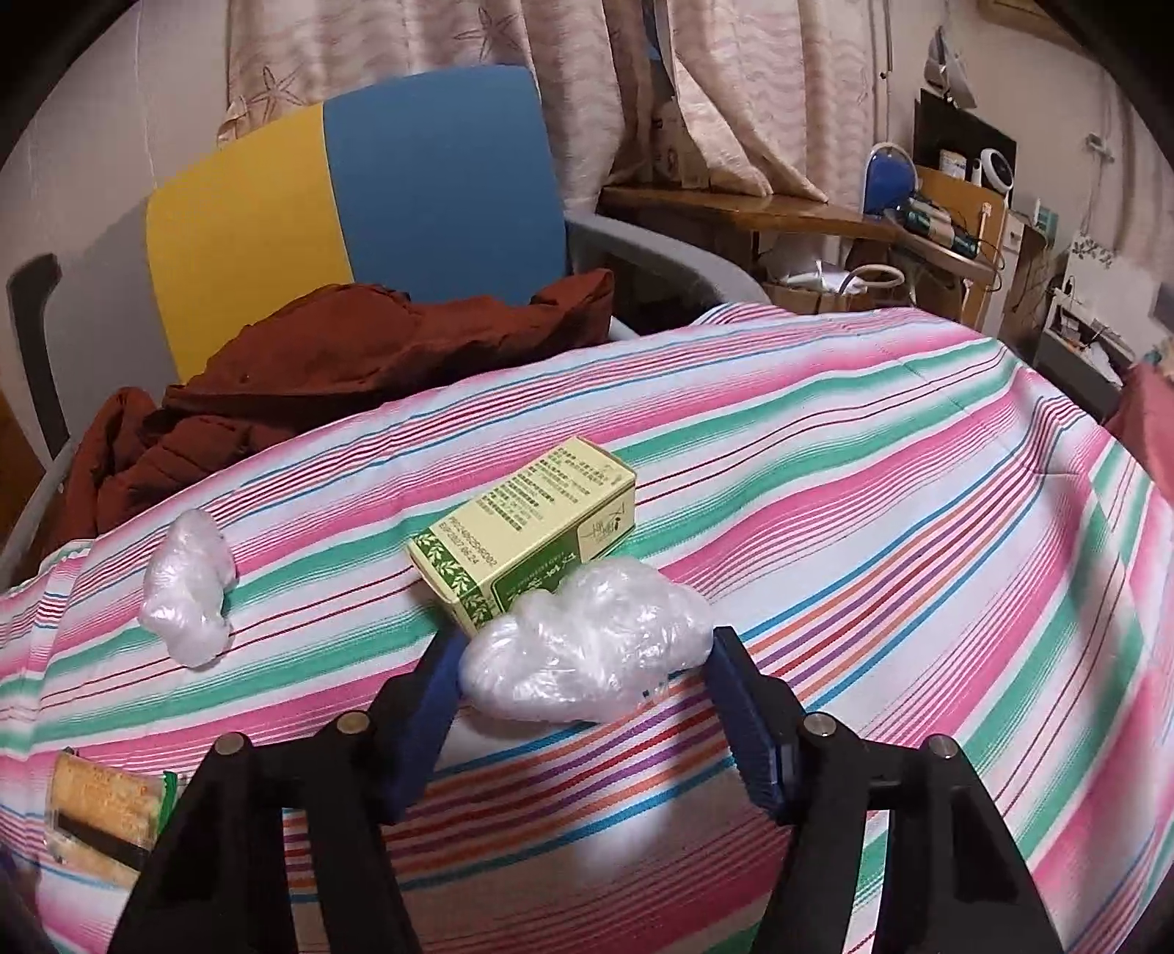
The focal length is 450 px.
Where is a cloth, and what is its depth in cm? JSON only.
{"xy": [919, 538], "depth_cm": 15.1}
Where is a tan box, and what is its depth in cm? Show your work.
Location: (569, 505)
Edge pixels: (435, 592), (632, 471)
Span in pixels = √((632 − 435)² + (592 − 471)²) = 231 px
Actual span ≈ 7.2 cm
Distance from the camera = focal length × actual span ÷ span in pixels = 450 × 7.2 ÷ 231 = 14.0 cm
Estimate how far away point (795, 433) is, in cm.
19.9
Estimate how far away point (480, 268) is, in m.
0.670
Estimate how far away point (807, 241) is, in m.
0.681
